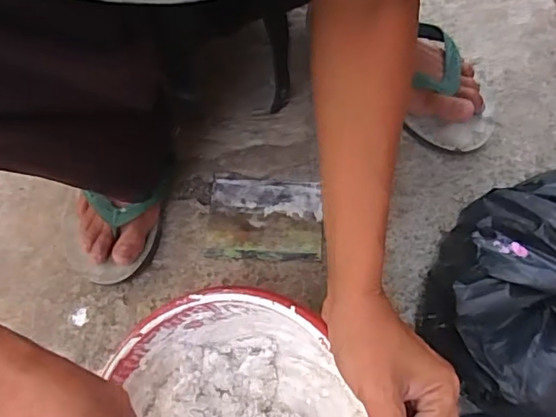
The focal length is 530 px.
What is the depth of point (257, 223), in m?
0.553
